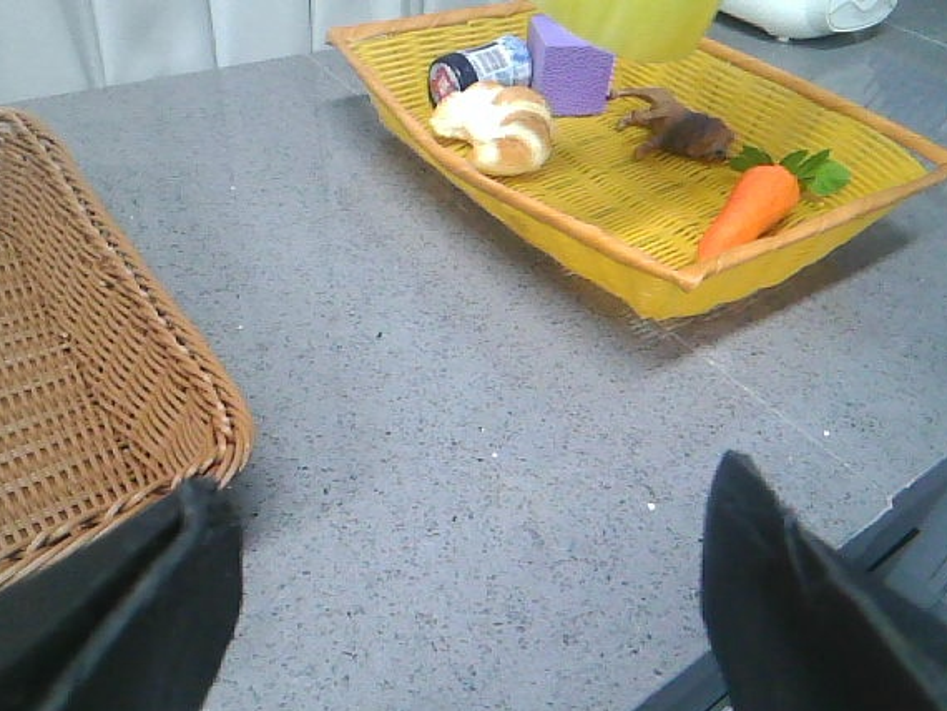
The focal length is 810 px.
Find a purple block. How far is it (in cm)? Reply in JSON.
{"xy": [570, 67], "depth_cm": 65.8}
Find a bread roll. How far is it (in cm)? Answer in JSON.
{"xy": [509, 125], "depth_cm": 58.4}
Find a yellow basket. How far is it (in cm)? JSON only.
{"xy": [622, 220], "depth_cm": 57.2}
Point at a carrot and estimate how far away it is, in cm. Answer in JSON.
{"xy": [766, 191], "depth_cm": 53.4}
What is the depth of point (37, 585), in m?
0.080
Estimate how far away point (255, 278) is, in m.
0.501
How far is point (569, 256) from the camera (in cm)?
47.9
